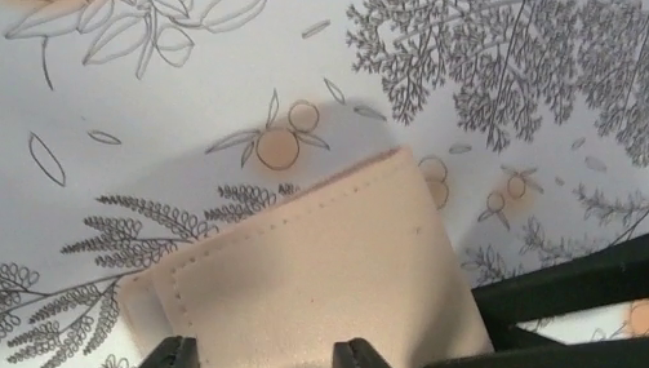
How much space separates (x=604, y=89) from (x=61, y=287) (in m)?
0.174

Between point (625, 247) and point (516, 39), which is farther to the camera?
point (516, 39)

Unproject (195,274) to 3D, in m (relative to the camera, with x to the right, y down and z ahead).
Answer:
(-0.027, 0.019, 0.116)

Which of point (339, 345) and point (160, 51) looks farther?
point (160, 51)

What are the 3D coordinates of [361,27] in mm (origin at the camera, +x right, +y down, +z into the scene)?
(10, -42, 153)

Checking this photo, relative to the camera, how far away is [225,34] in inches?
5.36

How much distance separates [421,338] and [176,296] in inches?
2.33

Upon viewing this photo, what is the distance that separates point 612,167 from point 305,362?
4.98 inches

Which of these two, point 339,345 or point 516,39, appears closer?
point 339,345

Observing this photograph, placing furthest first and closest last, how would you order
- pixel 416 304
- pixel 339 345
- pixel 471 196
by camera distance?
pixel 471 196, pixel 416 304, pixel 339 345

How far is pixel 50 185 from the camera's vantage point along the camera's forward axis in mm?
118

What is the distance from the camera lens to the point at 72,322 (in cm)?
12.0

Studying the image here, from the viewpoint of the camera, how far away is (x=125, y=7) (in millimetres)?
126

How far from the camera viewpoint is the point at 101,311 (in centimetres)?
12.3

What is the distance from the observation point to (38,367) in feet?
0.383

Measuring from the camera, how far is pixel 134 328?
126mm

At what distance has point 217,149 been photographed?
13.5 cm

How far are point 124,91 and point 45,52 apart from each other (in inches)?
0.75

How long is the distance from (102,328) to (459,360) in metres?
0.081

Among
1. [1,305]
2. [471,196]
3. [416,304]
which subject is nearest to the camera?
[1,305]

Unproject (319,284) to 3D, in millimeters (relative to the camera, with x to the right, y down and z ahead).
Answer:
(-2, 22, 126)

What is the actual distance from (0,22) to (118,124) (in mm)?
34

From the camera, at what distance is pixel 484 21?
171 mm
